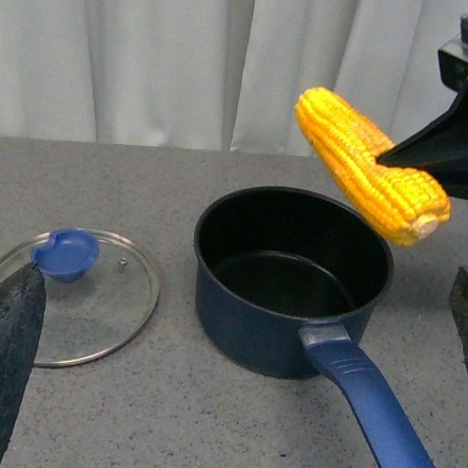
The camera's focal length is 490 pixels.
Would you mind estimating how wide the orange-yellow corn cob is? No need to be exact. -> 44 millimetres
